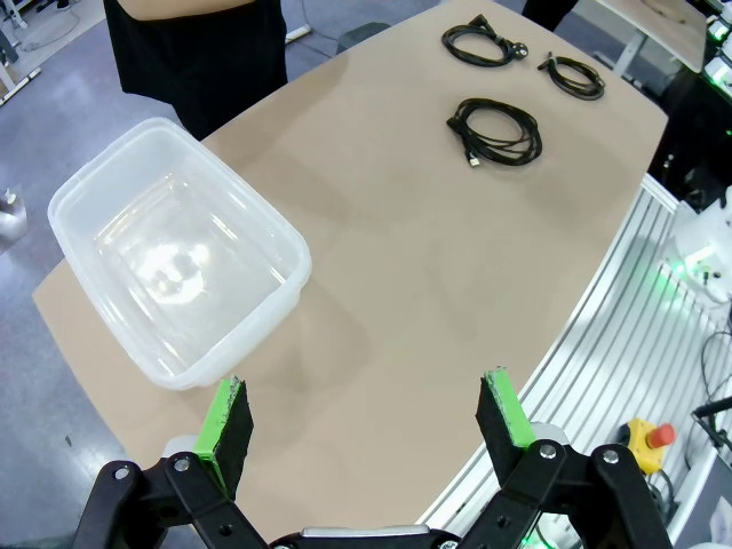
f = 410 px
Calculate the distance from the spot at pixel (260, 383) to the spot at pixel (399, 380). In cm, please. 16.4 centimetres
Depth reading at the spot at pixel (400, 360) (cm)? 48.7 centimetres
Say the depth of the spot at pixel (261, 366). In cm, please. 47.4 centimetres
